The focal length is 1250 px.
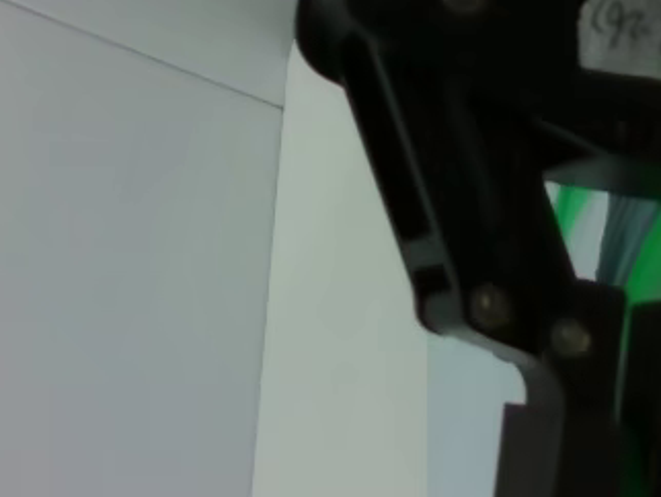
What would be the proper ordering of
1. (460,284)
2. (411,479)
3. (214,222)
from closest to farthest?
(460,284)
(411,479)
(214,222)

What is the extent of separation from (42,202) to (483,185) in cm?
52.8

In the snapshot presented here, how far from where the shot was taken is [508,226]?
0.161 metres

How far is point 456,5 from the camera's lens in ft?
0.505

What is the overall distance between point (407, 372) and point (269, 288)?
0.243m

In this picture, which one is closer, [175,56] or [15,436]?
[15,436]

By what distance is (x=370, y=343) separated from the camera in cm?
51.8

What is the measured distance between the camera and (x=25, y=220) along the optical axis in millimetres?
645

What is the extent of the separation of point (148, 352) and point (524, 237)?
48.6 cm

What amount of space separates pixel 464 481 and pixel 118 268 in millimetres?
308

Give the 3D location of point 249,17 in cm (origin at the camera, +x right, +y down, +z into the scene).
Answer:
(-5.6, -16.0, 86.0)

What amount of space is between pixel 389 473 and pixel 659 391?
0.962 feet

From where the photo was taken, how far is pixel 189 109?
0.768 m

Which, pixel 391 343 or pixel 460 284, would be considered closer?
pixel 460 284

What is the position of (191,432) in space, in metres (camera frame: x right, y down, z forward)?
(-0.068, 0.090, 0.611)

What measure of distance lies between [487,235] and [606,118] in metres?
0.020

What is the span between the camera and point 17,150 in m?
0.675

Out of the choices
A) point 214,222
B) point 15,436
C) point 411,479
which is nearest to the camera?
point 411,479

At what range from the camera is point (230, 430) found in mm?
625

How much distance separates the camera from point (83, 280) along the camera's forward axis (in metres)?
0.639

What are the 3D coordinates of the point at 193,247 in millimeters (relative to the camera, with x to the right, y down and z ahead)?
(-76, -1, 695)

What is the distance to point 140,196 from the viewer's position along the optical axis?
0.699 meters
